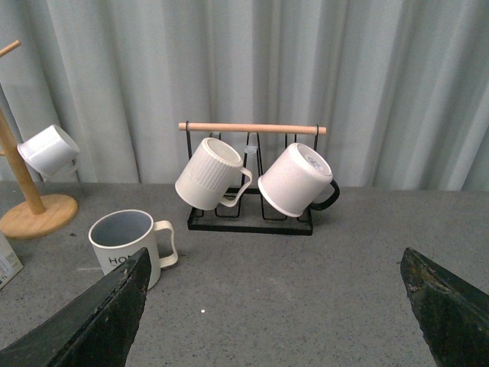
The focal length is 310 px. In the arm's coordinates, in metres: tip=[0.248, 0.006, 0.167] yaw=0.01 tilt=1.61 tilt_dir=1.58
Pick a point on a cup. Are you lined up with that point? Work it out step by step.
Cup: at (121, 232)
Going straight down, the gripper lands: below the picture
Offset right in the picture ≈ -0.195 m
Offset up in the picture ≈ 0.281 m
Picture right, in the arm's axes = (cos(yaw), sin(yaw)) = (cos(0.01), sin(0.01)) = (1.000, 0.010)
Picture up, in the arm's axes = (-sin(yaw), cos(yaw)) = (-0.010, 1.000)
Move = offset right · picture right + offset up · picture up = -0.195 · (1.000, 0.010) + 0.281 · (-0.010, 1.000) = (-0.198, 0.279) m
Goal = tip + move = (0.248, 0.006) + (-0.198, 0.279) = (0.050, 0.285) m
Length of the move = √((-0.198)² + 0.279²) = 0.342 m
Lined up (within 0.02 m)? 0.342 ≥ 0.02, so no
